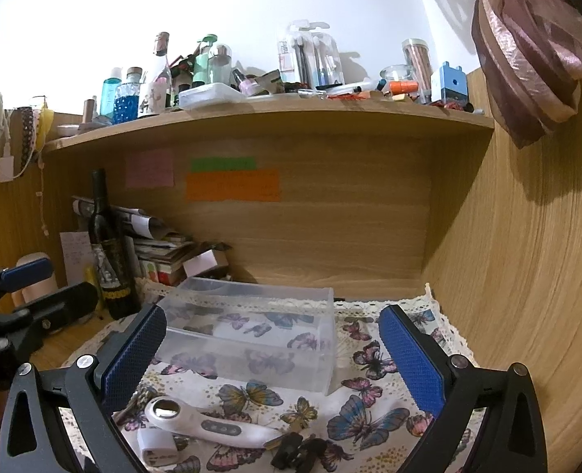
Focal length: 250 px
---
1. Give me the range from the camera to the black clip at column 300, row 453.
7.3 inches
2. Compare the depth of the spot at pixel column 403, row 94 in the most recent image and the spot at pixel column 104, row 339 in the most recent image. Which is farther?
the spot at pixel column 104, row 339 in the most recent image
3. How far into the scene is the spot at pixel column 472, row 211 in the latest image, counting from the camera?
12.3 inches
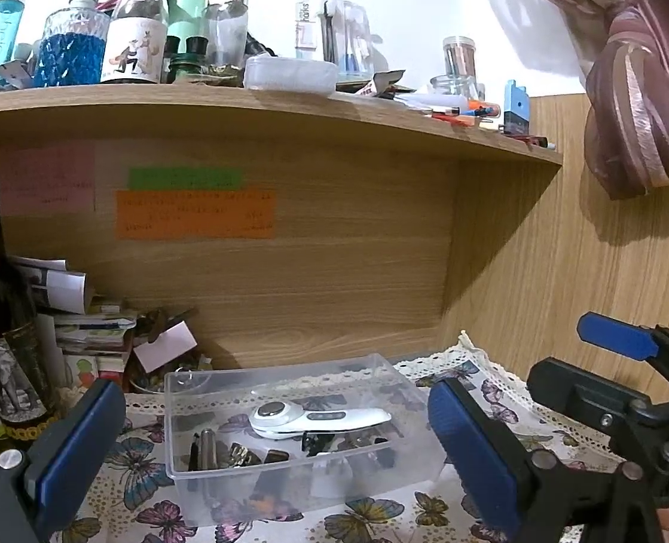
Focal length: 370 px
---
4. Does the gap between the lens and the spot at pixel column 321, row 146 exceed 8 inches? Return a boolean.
true
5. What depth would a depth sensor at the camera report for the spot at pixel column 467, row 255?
23.3 inches
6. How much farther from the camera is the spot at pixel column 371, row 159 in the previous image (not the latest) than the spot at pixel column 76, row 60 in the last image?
10.6 inches
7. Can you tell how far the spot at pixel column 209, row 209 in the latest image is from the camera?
17.6 inches
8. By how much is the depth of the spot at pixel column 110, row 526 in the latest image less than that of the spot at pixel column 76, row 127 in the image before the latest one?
5.0 inches
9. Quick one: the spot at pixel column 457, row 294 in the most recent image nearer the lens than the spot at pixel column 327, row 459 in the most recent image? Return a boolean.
false
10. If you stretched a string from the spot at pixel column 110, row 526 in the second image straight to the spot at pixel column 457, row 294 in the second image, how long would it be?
23.4 inches
